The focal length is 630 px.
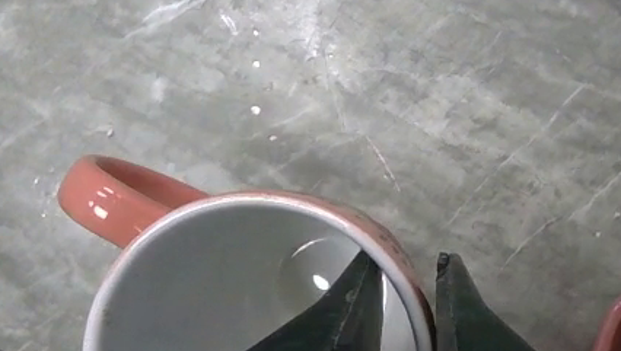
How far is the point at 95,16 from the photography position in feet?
0.766

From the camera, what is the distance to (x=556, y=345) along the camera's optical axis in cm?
19.6

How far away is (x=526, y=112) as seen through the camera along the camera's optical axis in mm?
200

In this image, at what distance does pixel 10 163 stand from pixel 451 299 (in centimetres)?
18.2

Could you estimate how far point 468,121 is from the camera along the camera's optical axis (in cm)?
20.4

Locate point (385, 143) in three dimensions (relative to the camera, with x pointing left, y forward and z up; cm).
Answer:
(-2.5, 21.0, 1.1)

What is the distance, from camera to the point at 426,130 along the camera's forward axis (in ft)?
0.680

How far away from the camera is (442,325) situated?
10.2 centimetres

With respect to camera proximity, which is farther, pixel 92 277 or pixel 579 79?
pixel 92 277

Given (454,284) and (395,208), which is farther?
(395,208)

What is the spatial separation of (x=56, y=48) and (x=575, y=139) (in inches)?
7.03

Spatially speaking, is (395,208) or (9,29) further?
(9,29)

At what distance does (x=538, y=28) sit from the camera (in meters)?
0.200

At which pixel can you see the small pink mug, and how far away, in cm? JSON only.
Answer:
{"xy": [229, 278], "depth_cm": 15.6}

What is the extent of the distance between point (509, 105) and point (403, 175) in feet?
0.139

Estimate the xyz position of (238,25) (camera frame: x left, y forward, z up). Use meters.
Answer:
(0.023, 0.222, 0.051)

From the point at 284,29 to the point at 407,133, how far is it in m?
0.054

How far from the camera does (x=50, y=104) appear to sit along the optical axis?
236 mm
